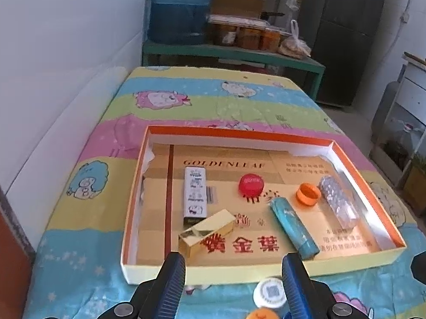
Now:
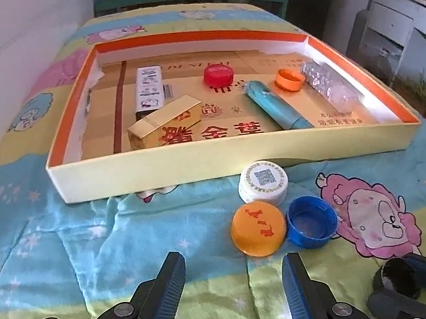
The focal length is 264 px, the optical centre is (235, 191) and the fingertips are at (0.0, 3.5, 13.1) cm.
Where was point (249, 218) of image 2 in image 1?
out of view
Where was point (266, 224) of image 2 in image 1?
out of view
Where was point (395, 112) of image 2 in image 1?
[388, 231]
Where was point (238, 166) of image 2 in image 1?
[255, 278]
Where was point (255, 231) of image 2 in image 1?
out of view
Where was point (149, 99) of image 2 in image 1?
[195, 205]
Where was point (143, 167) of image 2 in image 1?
[189, 273]
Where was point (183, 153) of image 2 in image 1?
[218, 268]
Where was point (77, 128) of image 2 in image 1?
[135, 218]
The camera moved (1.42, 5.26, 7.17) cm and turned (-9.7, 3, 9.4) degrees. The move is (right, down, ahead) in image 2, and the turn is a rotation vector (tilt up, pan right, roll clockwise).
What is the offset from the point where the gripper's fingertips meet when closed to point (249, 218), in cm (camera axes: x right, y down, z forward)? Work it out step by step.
Same point in image 1: out of view, so can't triangulate
Estimated depth ≈ 14.0 cm
Right of the camera = (x - centre x) × depth / focal length = (249 - 235) × 14.0 / 264 = 0.7 cm
Down from the camera = (y - centre y) × depth / focal length = (218 - 191) × 14.0 / 264 = 1.4 cm
From the fingertips = (right, down, depth) - fingertips = (0.7, 1.4, 14.0) - (0.0, 3.5, 13.1) = (0.7, -2.1, 0.9) cm
Between the fingers? maybe
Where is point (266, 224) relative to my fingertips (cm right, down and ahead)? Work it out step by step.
Same point in image 1: out of view, so can't triangulate
Estimated depth ≈ 13.8 cm
Right of the camera = (x - centre x) × depth / focal length = (266 - 235) × 13.8 / 264 = 1.6 cm
Down from the camera = (y - centre y) × depth / focal length = (224 - 191) × 13.8 / 264 = 1.7 cm
From the fingertips = (right, down, depth) - fingertips = (1.6, 1.7, 13.8) - (0.0, 3.5, 13.1) = (1.6, -1.8, 0.7) cm
Between the fingers? maybe
